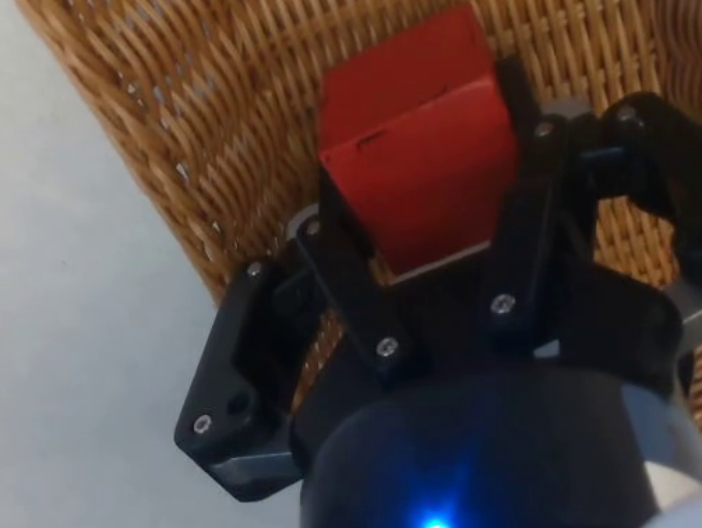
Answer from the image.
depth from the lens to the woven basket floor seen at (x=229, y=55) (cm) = 27.7
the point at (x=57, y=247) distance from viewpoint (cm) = 36.5
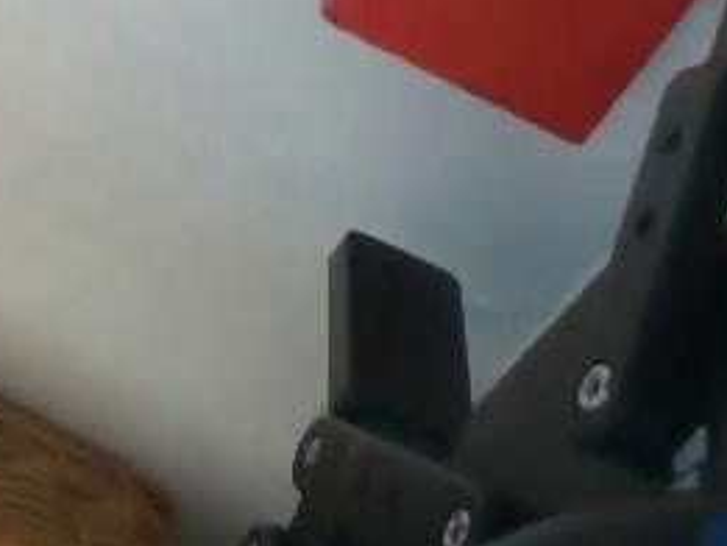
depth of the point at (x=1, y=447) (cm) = 36.3
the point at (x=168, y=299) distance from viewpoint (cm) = 36.2
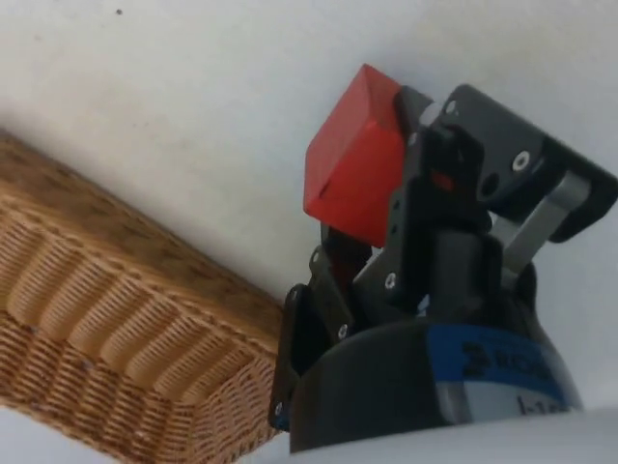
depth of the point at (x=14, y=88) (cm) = 32.7
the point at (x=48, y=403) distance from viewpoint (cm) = 42.7
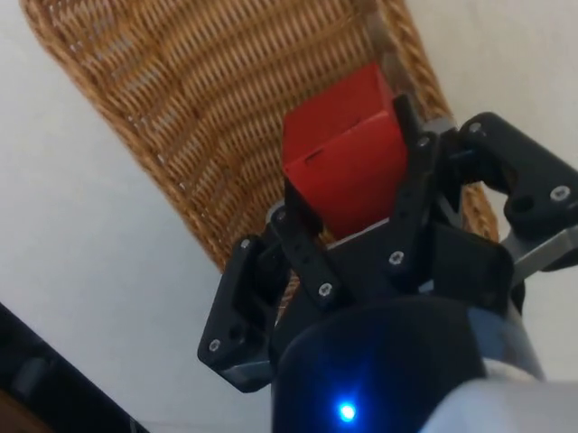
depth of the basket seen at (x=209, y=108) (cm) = 37.7
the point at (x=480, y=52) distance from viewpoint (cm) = 34.5
